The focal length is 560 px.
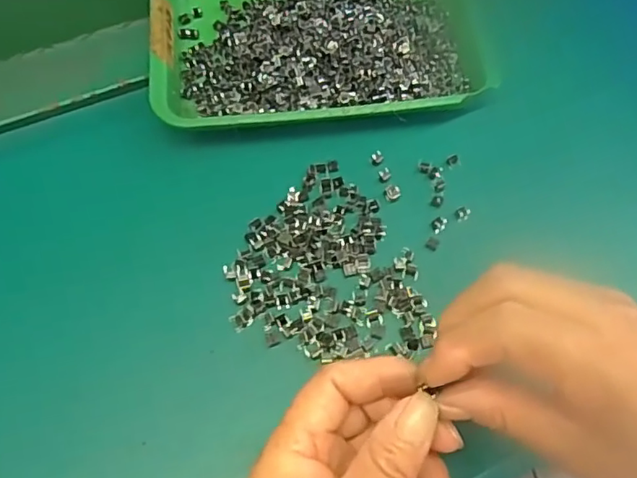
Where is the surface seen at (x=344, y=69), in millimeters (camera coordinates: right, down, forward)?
(16, -107, 348)

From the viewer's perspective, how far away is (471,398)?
0.698ft

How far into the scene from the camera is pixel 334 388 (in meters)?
0.222

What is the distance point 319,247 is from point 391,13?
182 millimetres

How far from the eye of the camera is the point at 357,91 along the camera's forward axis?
13.60 inches

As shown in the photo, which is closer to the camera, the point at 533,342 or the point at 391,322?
the point at 533,342

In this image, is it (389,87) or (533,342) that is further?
(389,87)

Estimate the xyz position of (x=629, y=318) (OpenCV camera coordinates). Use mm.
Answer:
(110, 28, 195)

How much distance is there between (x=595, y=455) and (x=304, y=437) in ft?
0.338

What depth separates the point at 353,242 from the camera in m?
0.315

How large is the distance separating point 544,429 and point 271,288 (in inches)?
5.98

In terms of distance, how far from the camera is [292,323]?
295 millimetres

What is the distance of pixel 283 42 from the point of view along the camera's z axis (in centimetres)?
35.8

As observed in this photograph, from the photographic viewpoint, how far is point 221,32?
37.5 cm

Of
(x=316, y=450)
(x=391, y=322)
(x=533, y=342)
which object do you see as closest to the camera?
(x=533, y=342)

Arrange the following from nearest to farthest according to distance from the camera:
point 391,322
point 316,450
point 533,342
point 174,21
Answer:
point 533,342, point 316,450, point 391,322, point 174,21

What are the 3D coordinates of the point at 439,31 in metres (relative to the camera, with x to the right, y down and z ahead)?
(0.084, -0.144, 0.378)

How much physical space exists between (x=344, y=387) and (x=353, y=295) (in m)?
0.085

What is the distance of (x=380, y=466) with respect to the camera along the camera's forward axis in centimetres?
20.2

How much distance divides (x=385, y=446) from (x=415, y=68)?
0.248 metres

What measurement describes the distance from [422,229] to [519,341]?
0.466ft

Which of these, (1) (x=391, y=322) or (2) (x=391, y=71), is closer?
(1) (x=391, y=322)

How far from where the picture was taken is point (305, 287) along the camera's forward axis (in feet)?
1.001
